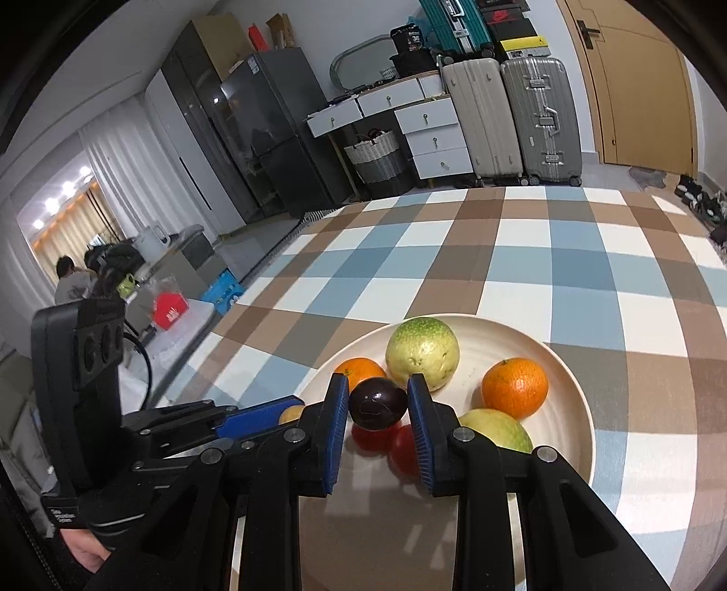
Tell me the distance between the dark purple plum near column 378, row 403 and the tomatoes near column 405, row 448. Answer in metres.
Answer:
around 0.040 m
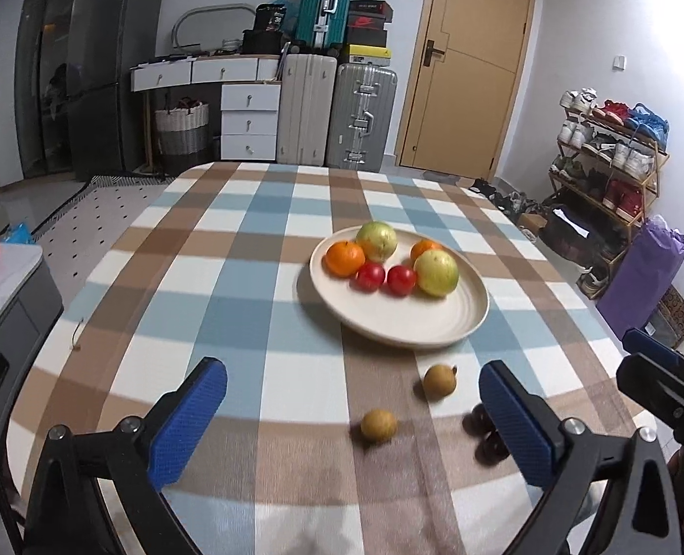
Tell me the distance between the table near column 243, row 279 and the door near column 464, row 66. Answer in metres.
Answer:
around 2.476 m
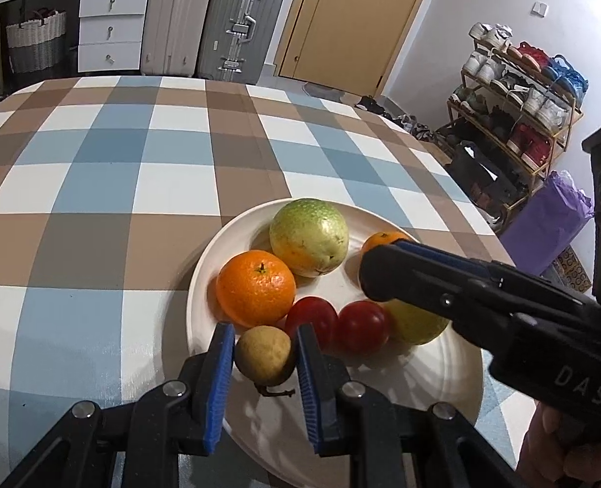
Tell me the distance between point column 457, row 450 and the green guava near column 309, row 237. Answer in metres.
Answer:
around 0.131 m
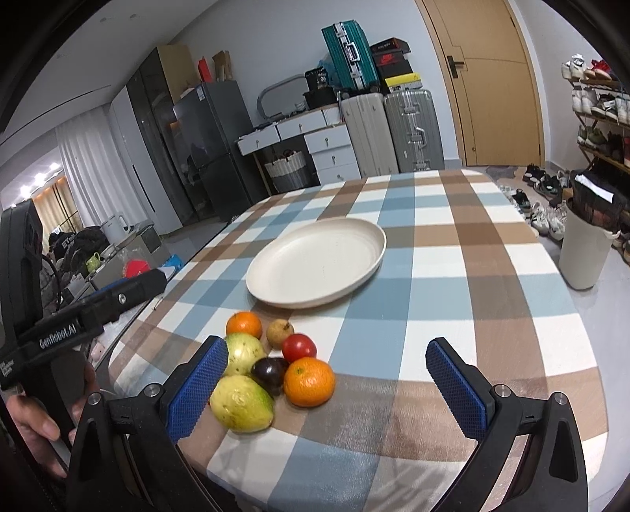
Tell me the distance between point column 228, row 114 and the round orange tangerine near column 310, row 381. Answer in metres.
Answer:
around 2.446 m
